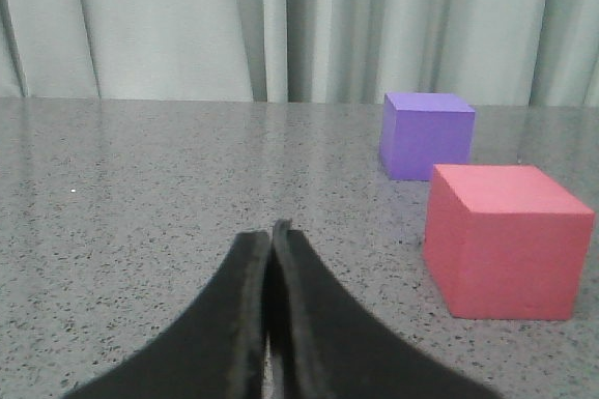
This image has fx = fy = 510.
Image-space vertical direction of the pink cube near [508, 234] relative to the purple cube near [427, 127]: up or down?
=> Down
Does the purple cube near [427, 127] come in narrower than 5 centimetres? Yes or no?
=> No
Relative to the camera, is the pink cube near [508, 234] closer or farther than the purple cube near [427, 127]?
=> Closer
